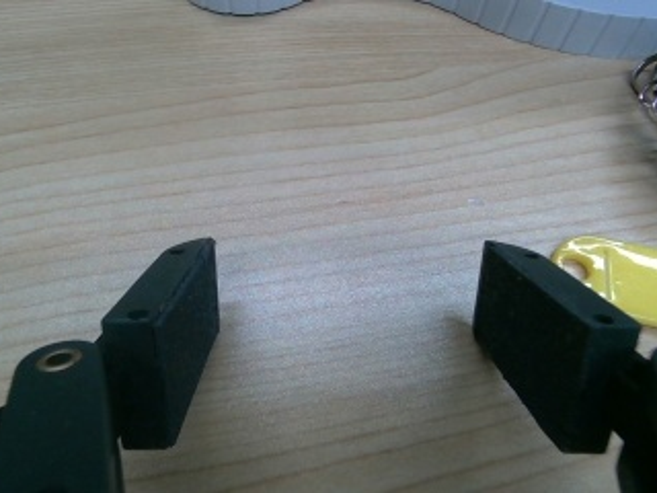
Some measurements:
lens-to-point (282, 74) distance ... 150 mm
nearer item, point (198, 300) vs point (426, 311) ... point (198, 300)
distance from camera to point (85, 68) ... 147 mm
